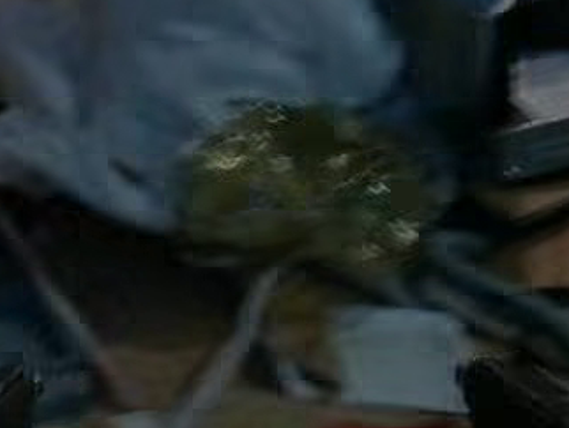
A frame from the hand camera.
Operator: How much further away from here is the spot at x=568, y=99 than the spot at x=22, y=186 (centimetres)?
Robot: Around 12.3cm
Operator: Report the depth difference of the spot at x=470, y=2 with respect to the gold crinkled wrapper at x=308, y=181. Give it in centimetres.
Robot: Around 4.2cm
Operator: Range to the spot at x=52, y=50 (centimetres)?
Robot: Around 25.5cm
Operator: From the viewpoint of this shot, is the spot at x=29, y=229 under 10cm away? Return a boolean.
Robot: False
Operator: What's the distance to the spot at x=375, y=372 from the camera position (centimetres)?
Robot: Around 26.0cm
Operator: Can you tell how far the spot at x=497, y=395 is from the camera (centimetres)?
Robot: Around 9.9cm
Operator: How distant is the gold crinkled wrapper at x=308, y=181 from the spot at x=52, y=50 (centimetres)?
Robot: Around 10.2cm
